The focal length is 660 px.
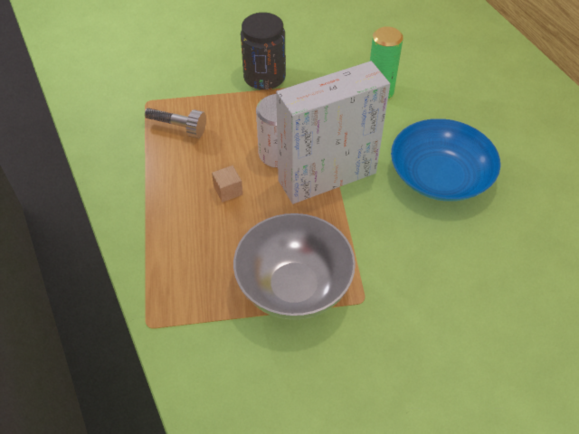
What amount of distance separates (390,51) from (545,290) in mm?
477

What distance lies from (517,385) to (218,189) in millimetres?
539

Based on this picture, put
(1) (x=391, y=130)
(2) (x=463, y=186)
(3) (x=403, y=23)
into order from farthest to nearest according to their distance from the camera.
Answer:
(3) (x=403, y=23) → (1) (x=391, y=130) → (2) (x=463, y=186)

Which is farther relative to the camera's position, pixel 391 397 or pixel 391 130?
pixel 391 130

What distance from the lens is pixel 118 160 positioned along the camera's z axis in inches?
45.40

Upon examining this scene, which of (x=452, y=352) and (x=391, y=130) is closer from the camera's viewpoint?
(x=452, y=352)

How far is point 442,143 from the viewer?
3.804 feet

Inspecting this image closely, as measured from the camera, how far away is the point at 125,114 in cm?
122.2

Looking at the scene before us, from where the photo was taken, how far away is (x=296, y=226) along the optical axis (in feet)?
3.331

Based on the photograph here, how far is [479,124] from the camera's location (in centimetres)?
120.6

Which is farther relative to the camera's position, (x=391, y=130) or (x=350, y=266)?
(x=391, y=130)

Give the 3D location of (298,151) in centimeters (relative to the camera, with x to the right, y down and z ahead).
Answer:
(1.3, -9.9, 99.4)

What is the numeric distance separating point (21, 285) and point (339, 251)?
0.812m

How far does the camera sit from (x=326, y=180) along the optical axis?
3.549ft

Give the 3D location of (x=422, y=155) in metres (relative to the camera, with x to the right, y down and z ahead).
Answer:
(0.233, -0.108, 1.154)

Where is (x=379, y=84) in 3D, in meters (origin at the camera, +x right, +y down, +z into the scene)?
(0.132, -0.194, 0.968)

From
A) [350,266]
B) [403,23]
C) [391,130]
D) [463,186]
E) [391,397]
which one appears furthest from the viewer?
[403,23]

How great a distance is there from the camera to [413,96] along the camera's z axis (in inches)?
49.26

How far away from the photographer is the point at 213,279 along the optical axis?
39.48 inches

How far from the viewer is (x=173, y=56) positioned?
132.2 centimetres

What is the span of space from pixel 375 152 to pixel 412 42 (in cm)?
38.1

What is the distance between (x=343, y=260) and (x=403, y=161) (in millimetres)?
247

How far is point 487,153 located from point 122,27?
0.786m
